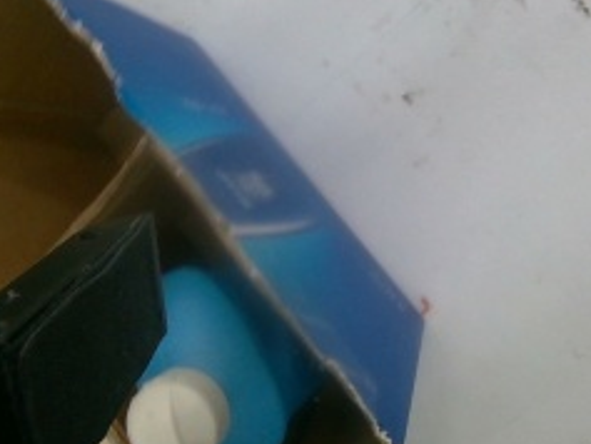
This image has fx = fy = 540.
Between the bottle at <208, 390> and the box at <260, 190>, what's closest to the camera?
The nearer one is the bottle.
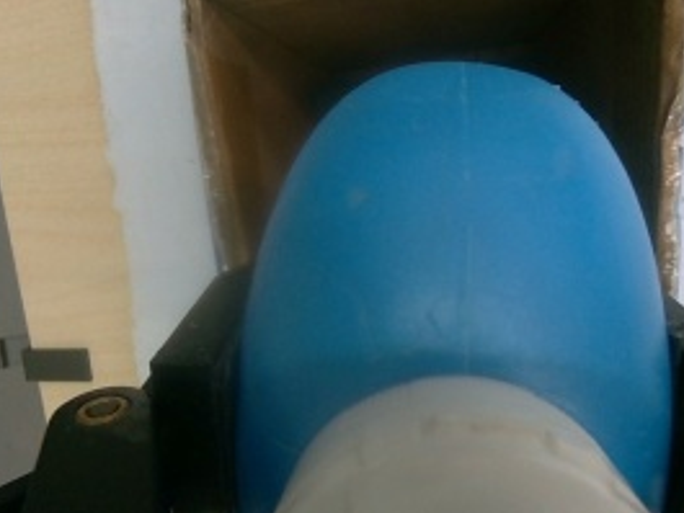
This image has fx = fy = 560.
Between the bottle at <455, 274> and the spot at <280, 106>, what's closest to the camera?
The nearer one is the bottle at <455, 274>.
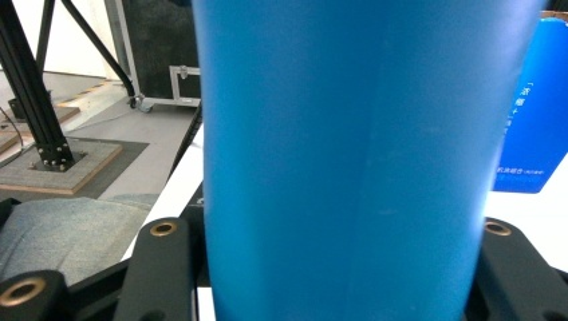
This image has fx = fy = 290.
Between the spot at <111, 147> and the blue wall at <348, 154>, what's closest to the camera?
The nearer one is the blue wall at <348, 154>.
